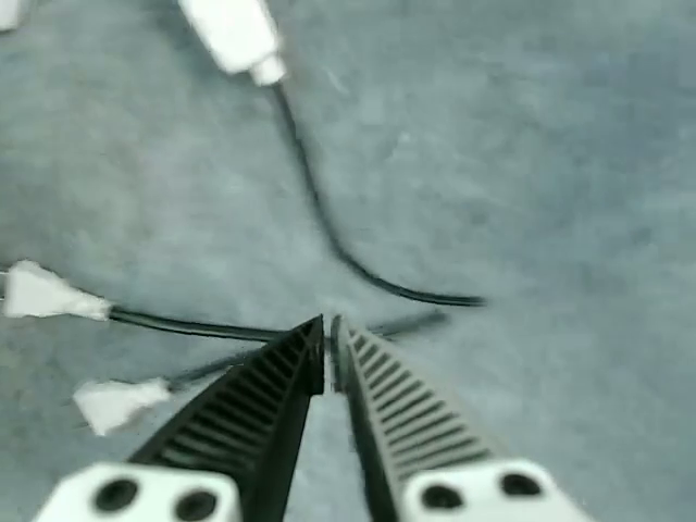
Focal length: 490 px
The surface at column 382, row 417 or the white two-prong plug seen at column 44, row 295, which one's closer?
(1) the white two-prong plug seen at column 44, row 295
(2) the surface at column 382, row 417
2

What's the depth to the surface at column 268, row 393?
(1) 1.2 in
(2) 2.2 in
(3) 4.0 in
3

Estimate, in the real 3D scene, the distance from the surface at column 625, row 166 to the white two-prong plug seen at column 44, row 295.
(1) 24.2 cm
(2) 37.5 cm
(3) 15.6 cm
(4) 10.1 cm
1

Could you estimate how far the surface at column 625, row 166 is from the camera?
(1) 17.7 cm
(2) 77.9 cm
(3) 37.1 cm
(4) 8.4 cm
1

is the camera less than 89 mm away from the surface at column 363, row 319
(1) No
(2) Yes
1

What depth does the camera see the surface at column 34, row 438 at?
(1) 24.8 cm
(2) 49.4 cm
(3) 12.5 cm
1

